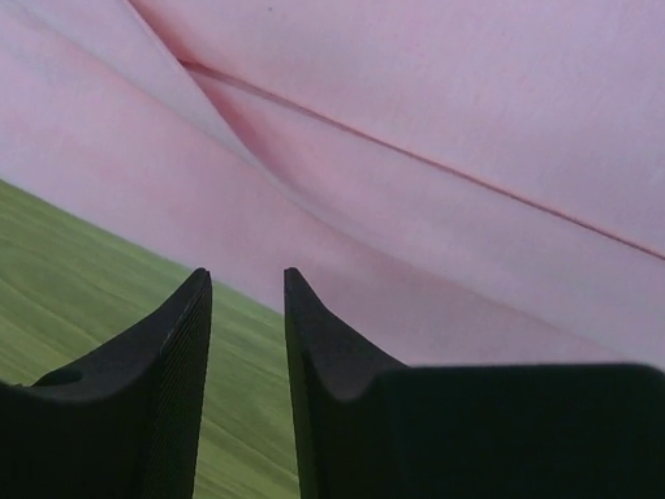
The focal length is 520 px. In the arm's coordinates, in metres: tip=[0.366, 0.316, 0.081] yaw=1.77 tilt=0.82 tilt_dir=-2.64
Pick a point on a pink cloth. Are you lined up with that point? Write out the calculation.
Pink cloth: pixel (407, 99)
Spot straight below the gripper: (293, 249)
Gap right in the picture ≈ 0.043 m
Gap up in the picture ≈ 0.055 m
Picture right, in the arm's axes = (cos(yaw), sin(yaw)) = (cos(1.77), sin(1.77)) = (-0.198, 0.980)
Picture up, in the arm's axes = (-sin(yaw), cos(yaw)) = (-0.980, -0.198)
Move = gap right · picture right + gap up · picture up = 0.043 · (-0.198, 0.980) + 0.055 · (-0.980, -0.198) = (-0.062, 0.031) m
Goal = tip + move = (0.366, 0.316) + (-0.062, 0.031) = (0.304, 0.347) m
Distance to move = √((-0.062)² + 0.031²) = 0.069 m
Lined up (within 0.02 m)? 0.069 ≥ 0.02, so no
